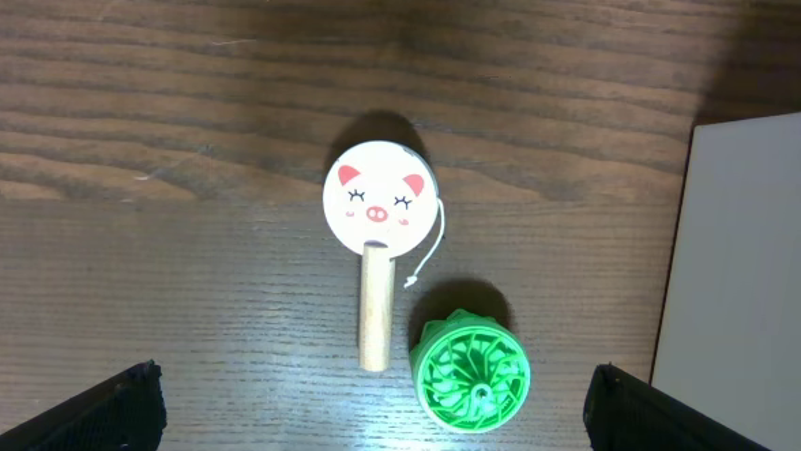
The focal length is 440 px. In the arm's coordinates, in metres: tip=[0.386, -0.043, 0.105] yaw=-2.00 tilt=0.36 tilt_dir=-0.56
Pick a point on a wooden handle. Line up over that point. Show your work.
Wooden handle: at (379, 265)
Spot straight below the gripper: (354, 278)
Offset right in the picture ≈ 0.010 m
Offset up in the picture ≈ 0.010 m
Picture right, in the arm's axes = (cos(yaw), sin(yaw)) = (cos(-2.00), sin(-2.00)) = (-0.416, -0.909)
Picture up, in the arm's axes = (-sin(yaw), cos(yaw)) = (0.909, -0.416)
Move = offset right × picture right + offset up × picture up = 0.010 × (-0.416, -0.909) + 0.010 × (0.909, -0.416) = (0.005, -0.013) m
Goal = tip + move = (0.386, -0.043) + (0.005, -0.013) = (0.391, -0.056) m
Length of the move = √(0.005² + (-0.013)²) = 0.014 m
Lined up before the move (within 0.02 m)? 0.014 < 0.02, so yes
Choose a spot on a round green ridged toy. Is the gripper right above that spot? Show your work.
Round green ridged toy: at (469, 361)
Spot straight below the gripper: (354, 278)
Offset right in the picture ≈ 0.048 m
Offset up in the picture ≈ -0.031 m
Picture right, in the arm's axes = (cos(yaw), sin(yaw)) = (cos(-2.00), sin(-2.00)) = (-0.416, -0.909)
Picture up, in the arm's axes = (-sin(yaw), cos(yaw)) = (0.909, -0.416)
Move = offset right × picture right + offset up × picture up = 0.048 × (-0.416, -0.909) + (-0.031) × (0.909, -0.416) = (-0.048, -0.031) m
Goal = tip + move = (0.386, -0.043) + (-0.048, -0.031) = (0.338, -0.074) m
Length of the move = √((-0.048)² + (-0.031)²) = 0.057 m
Lined up (within 0.02 m)? 0.057 ≥ 0.02, so no
